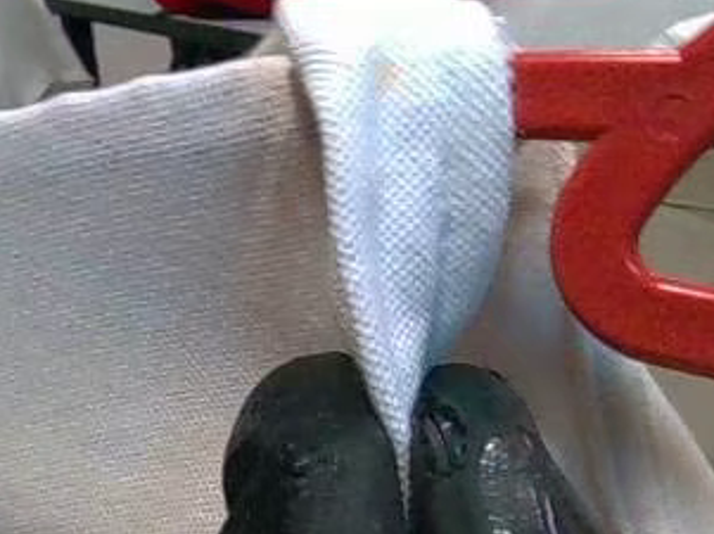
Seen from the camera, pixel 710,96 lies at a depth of 10 centimeters.
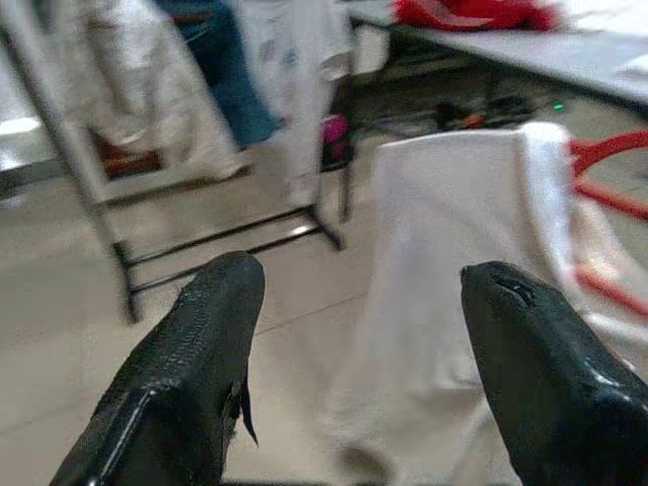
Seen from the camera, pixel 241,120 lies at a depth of 93 centimeters.
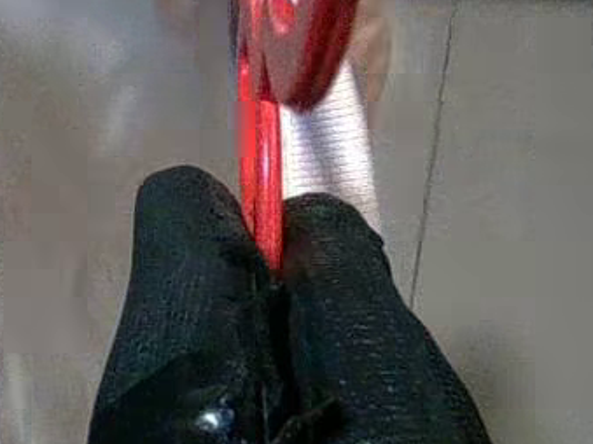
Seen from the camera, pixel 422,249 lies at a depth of 93 centimeters.
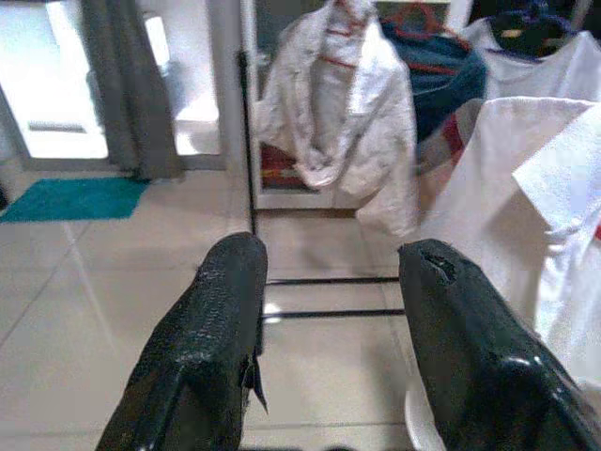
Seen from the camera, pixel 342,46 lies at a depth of 72 centimeters.
